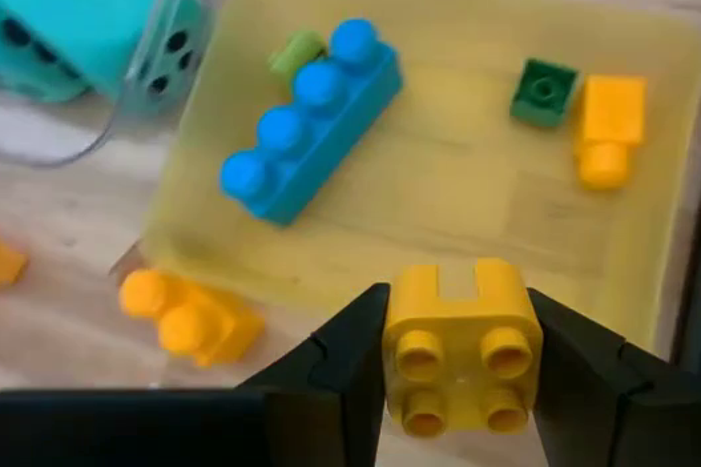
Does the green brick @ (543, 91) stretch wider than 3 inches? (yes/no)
No
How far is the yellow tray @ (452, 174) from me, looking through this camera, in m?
It's 0.276 meters away.
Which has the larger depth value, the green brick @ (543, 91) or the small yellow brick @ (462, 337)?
The green brick, I'd say.
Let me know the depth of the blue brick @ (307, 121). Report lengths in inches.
9.5 inches, roughly.
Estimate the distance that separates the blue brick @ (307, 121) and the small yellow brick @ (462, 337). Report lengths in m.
Close to 0.192 meters.
